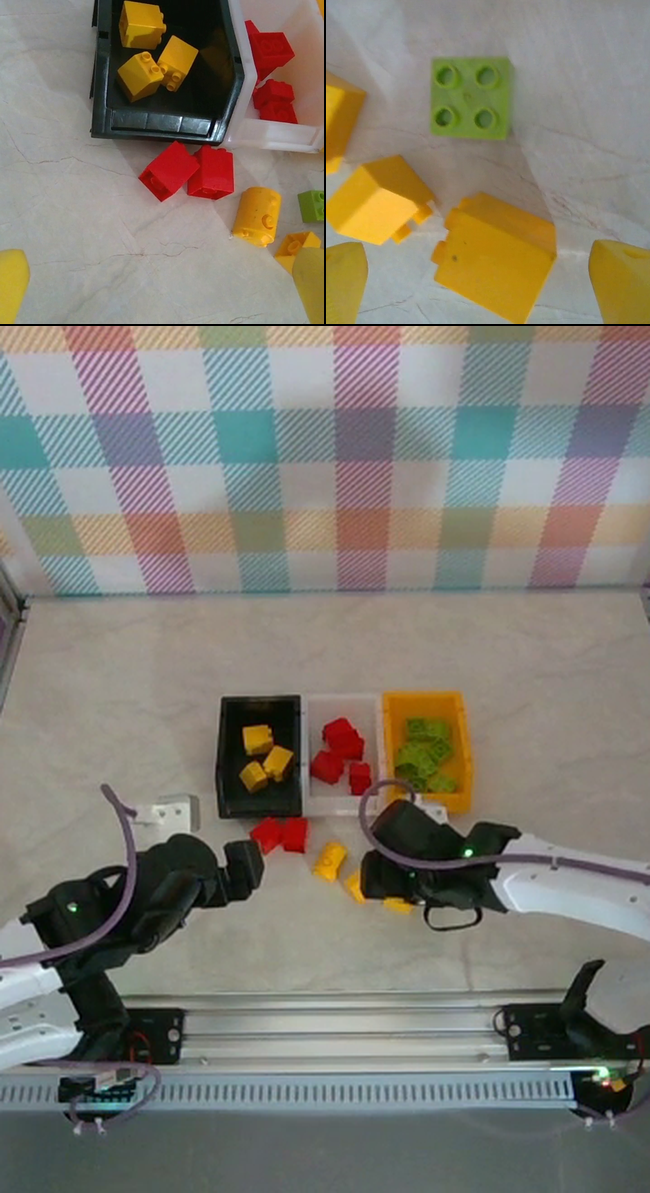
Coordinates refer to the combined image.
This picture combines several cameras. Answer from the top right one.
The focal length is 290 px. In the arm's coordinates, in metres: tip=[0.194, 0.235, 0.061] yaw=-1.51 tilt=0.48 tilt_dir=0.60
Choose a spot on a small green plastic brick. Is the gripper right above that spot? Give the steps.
Small green plastic brick: pixel (470, 98)
Spot straight below the gripper: (487, 239)
Gap right in the picture ≈ -0.008 m
Gap up in the picture ≈ 0.052 m
Picture right, in the arm's axes = (cos(yaw), sin(yaw)) = (cos(-1.51), sin(-1.51)) = (0.061, -0.998)
Picture up, in the arm's axes = (-sin(yaw), cos(yaw)) = (0.998, 0.061)
Move = gap right · picture right + gap up · picture up = -0.008 · (0.061, -0.998) + 0.052 · (0.998, 0.061) = (0.051, 0.011) m
Goal = tip + move = (0.194, 0.235) + (0.051, 0.011) = (0.245, 0.246) m
Length of the move = √(0.051² + 0.011²) = 0.052 m
Lined up (within 0.02 m)? 0.052 ≥ 0.02, so no
